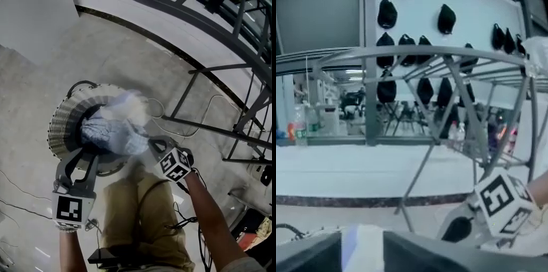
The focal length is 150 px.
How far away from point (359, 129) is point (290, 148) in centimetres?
61.4

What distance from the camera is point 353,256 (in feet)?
0.998

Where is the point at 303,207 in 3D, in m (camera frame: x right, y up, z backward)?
(-0.730, -0.501, -0.797)

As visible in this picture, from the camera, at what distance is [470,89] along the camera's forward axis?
1.378 m

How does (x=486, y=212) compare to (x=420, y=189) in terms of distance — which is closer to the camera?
(x=486, y=212)

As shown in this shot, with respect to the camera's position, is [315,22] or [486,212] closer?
[486,212]

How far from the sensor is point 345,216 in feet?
2.731

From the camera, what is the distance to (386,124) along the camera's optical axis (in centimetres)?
133.1

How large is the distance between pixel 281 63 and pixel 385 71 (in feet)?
2.634

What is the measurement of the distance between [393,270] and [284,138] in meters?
1.375

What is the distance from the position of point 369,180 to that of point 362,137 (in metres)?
0.407

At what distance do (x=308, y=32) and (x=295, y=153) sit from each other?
42.30 inches

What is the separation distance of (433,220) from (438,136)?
1.827 feet

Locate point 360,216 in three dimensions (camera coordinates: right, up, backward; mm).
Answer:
(-307, -526, -865)

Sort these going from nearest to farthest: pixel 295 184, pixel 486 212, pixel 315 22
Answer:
pixel 486 212, pixel 295 184, pixel 315 22

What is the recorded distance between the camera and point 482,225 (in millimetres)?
254

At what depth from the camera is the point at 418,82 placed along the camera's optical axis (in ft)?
4.058

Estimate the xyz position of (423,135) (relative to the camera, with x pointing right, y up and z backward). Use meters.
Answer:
(0.101, 0.009, -1.458)

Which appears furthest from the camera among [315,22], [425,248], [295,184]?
[315,22]

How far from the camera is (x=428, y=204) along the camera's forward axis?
1.105m

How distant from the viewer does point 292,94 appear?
105.6 cm

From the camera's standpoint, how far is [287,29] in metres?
0.934
